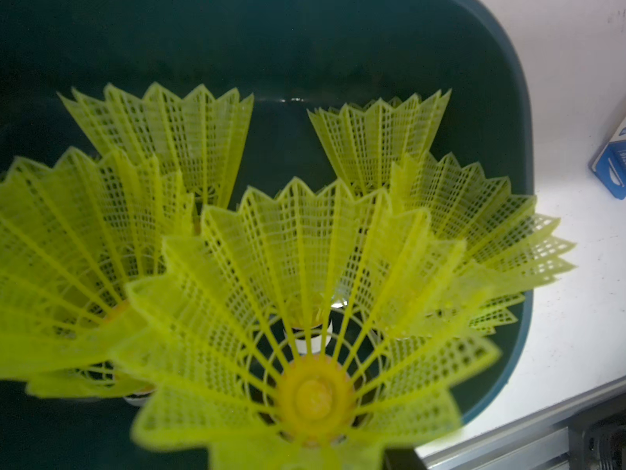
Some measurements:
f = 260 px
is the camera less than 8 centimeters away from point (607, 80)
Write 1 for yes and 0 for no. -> 0
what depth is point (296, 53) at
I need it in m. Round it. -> 0.11
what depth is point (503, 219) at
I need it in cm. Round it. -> 11
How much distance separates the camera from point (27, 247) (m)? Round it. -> 0.08
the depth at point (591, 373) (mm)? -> 220
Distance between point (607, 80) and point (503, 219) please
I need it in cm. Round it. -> 20
